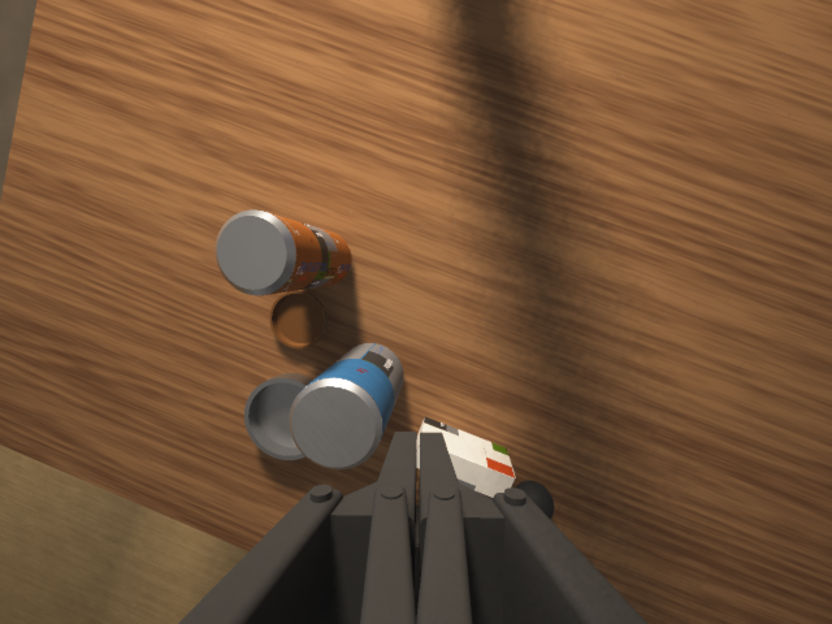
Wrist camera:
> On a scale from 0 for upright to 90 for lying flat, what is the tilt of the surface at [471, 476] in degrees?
Approx. 90°
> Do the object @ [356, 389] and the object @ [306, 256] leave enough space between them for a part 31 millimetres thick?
Yep
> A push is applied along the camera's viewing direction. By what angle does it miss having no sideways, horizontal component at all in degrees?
Approx. 9°
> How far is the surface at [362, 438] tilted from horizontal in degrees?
Approx. 0°
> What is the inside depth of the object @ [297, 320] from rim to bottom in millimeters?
Approx. 7 millimetres
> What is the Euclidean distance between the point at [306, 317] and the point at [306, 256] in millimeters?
Approx. 135 millimetres
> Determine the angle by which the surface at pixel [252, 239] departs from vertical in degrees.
Approx. 90°
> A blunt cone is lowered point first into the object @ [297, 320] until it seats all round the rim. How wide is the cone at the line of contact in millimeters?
Approx. 53 millimetres
